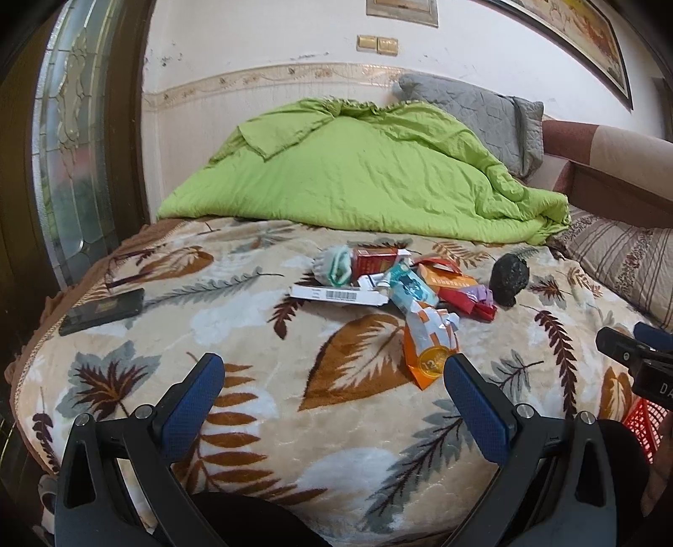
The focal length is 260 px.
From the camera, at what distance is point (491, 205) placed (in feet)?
2.185

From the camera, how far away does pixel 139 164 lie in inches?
31.46

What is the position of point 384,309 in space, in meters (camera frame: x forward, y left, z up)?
(0.334, -0.065, -0.038)

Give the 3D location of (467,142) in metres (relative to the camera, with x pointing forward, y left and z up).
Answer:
(0.698, -0.443, 0.465)

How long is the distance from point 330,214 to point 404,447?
534 millimetres

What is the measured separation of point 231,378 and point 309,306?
14.1 cm

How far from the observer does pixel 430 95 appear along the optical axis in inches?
28.40

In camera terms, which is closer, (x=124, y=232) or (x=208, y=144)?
(x=124, y=232)

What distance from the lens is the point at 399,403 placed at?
200 millimetres

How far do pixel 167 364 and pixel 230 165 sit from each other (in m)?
0.607

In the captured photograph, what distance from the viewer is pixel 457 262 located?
0.485 metres

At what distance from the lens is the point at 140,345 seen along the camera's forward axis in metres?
0.228

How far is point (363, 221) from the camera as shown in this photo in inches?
23.91

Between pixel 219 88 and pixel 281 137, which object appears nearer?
pixel 281 137

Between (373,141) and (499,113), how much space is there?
60.2 centimetres

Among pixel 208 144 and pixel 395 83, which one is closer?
pixel 395 83

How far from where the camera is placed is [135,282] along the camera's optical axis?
0.347 meters
